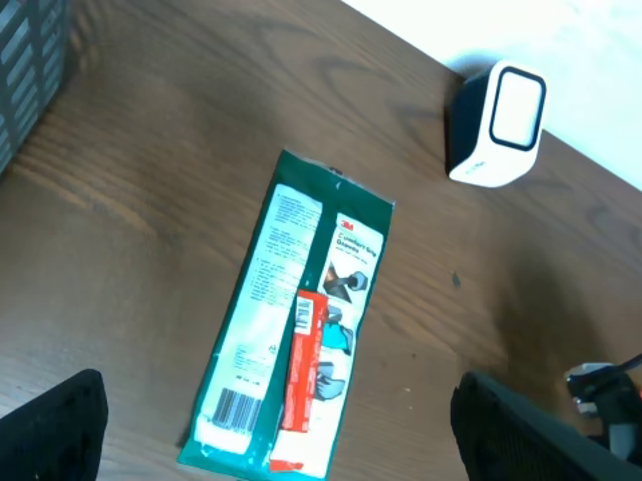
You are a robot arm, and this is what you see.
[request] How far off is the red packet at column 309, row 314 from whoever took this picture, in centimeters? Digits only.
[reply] 40.4
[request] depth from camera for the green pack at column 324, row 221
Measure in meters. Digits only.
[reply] 0.435
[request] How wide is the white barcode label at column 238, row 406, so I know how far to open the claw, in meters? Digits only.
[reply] 0.036
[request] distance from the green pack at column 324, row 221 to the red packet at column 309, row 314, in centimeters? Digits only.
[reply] 9.5
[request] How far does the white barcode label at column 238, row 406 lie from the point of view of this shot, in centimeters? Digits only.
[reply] 36.7
